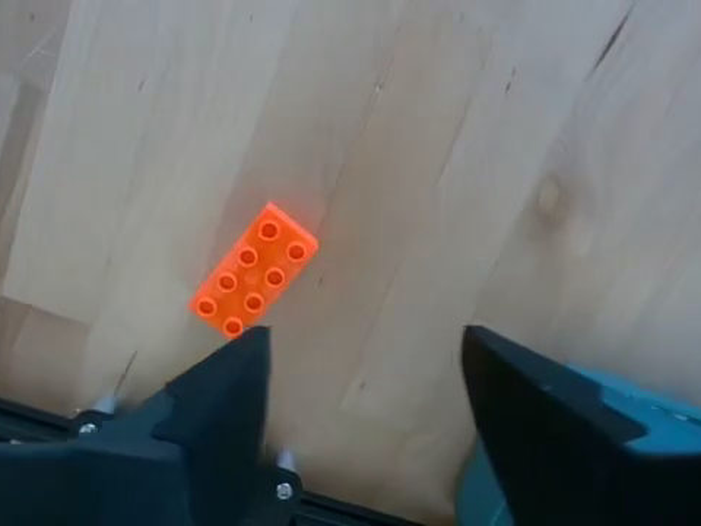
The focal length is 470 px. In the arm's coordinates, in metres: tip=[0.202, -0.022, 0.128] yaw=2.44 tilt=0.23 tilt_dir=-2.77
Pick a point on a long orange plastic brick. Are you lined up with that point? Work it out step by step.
Long orange plastic brick: at (257, 269)
Spot straight below the gripper: (307, 264)
Gap right in the image ≈ -0.026 m
Gap up in the image ≈ 0.000 m
Image right, in the arm's axes = (cos(yaw), sin(yaw)) = (cos(2.44), sin(2.44)) = (-0.764, 0.645)
Image up, in the arm's axes = (-sin(yaw), cos(yaw)) = (-0.645, -0.764)
Move = gap right × image right + gap up × image up = -0.026 × (-0.764, 0.645) + 0.000 × (-0.645, -0.764) = (0.020, -0.017) m
Target = tip + move = (0.202, -0.022) + (0.020, -0.017) = (0.222, -0.039) m
Length of the move = √(0.020² + (-0.017)²) = 0.026 m
Lined up (within 0.02 m)? 0.026 ≥ 0.02, so no
